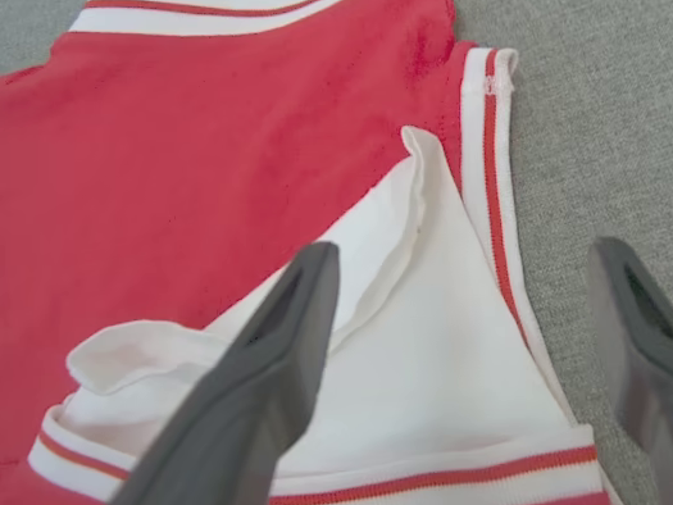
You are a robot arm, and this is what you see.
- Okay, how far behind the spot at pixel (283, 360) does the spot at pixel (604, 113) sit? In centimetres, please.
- About 9.1 centimeters.
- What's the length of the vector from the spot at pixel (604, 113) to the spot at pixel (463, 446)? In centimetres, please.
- About 10.6 centimeters.
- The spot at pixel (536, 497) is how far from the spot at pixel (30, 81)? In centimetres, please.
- About 25.7 centimeters.
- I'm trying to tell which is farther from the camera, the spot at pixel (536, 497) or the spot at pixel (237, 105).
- The spot at pixel (237, 105).
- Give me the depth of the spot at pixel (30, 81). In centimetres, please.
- About 28.7 centimeters.
